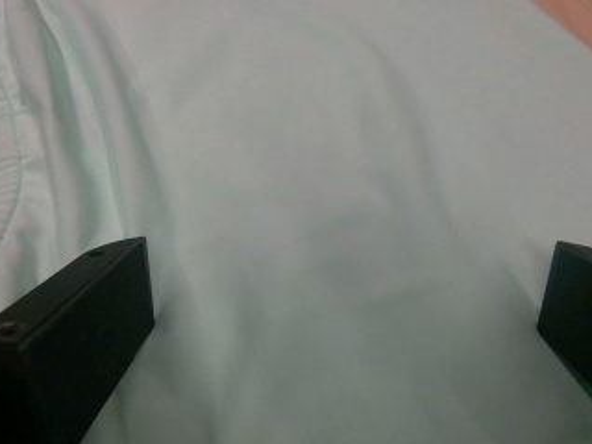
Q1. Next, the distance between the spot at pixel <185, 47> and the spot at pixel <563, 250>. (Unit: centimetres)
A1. around 13.1cm

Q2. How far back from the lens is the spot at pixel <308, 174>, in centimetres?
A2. around 11.7cm

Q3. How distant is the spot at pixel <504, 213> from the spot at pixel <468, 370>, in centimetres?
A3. around 4.8cm

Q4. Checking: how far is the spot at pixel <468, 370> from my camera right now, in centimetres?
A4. around 8.6cm

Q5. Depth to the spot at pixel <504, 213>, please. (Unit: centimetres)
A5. around 11.2cm

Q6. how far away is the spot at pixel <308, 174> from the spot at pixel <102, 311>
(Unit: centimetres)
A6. around 6.7cm

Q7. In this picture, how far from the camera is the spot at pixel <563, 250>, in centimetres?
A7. around 8.3cm

